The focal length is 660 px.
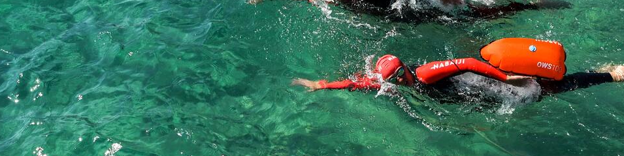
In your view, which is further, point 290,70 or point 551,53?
point 290,70

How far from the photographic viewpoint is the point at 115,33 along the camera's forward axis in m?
7.43

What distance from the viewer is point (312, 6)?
753cm

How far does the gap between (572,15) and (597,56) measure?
2.50 ft

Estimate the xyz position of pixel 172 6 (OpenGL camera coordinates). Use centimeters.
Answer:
(-165, 85, -788)

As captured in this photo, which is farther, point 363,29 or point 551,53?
point 363,29

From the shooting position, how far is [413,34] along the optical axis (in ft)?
23.1

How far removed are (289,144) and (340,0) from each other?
2063mm

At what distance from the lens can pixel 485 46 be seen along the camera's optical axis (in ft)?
18.9

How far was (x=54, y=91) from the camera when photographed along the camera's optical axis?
21.8ft

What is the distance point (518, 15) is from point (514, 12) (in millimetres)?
74

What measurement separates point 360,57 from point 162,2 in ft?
8.76

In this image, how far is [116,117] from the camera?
624 cm

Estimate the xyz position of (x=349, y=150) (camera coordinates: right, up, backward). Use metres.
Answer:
(0.33, -0.63, -5.76)

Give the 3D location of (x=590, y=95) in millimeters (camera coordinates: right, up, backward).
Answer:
(2601, -165, -6101)

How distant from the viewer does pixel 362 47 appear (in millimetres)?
6901

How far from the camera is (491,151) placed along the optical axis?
18.4ft

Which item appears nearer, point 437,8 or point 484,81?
point 484,81

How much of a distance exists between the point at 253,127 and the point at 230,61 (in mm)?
1104

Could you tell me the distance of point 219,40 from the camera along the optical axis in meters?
7.20

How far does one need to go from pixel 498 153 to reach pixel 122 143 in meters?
3.30
